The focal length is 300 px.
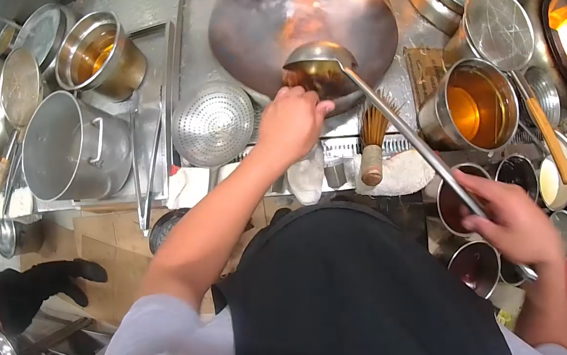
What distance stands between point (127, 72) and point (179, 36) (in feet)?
0.736

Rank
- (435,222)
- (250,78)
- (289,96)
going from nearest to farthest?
(289,96), (250,78), (435,222)

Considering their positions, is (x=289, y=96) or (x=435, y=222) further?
(x=435, y=222)

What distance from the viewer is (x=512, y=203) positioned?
0.910 ft

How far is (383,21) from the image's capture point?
622mm

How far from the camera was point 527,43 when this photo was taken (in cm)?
58.2

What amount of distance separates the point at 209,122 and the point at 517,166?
91.8 centimetres

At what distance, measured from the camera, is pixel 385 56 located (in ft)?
1.997

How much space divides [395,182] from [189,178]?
1.752ft

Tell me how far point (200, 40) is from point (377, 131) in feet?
2.016

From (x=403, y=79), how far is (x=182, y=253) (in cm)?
78.6

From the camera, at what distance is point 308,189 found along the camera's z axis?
688 millimetres

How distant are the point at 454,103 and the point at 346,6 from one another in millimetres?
407

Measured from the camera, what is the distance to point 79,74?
71.3 cm

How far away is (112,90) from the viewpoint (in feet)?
2.392

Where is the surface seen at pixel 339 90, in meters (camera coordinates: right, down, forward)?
(0.124, -0.196, 0.646)

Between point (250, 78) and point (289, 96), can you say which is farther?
point (250, 78)

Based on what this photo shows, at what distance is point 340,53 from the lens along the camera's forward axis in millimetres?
534

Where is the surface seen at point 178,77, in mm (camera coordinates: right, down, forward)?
(-331, -307, 853)

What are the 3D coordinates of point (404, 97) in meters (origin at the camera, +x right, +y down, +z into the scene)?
(0.359, -0.239, 0.821)

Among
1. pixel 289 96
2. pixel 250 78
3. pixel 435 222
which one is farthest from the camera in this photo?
pixel 435 222

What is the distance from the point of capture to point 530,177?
644mm
